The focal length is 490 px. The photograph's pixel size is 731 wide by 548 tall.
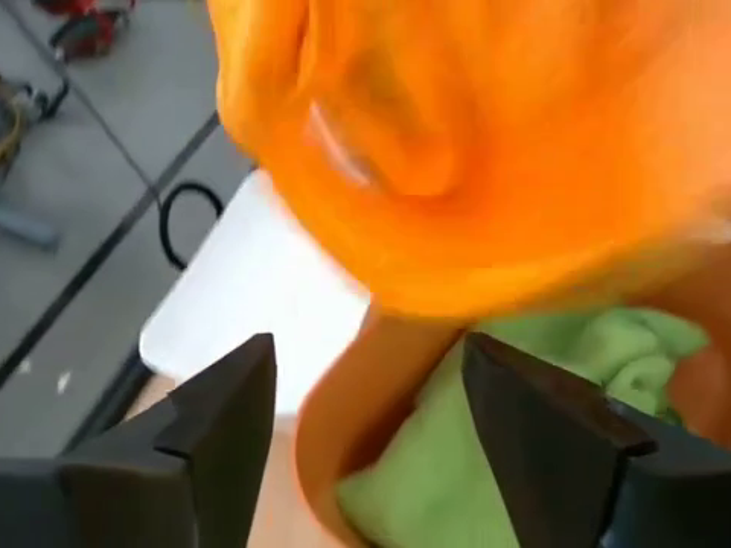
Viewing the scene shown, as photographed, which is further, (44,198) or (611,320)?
(44,198)

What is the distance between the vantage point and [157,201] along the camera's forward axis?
2020 millimetres

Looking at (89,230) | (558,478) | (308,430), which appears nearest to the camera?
(558,478)

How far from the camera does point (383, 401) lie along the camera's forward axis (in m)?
0.30

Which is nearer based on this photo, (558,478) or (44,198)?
(558,478)

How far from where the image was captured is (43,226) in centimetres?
194.2

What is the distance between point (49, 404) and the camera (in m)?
1.51

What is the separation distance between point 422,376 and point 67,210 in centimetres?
222.1

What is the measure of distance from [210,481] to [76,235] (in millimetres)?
2240

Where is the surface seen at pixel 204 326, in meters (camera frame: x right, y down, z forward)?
(-0.112, 0.037, 0.335)

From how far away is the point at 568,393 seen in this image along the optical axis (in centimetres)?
7.8

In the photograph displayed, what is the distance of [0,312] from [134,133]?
1.04 meters

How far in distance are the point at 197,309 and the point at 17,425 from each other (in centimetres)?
158.1

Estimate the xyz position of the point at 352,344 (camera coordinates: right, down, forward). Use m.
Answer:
(-0.007, 0.038, 0.265)

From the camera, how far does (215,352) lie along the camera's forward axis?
0.33 metres

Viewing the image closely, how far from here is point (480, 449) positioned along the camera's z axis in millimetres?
268

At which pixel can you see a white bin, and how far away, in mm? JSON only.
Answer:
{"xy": [244, 299], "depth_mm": 354}

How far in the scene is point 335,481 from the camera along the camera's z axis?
26.9 centimetres
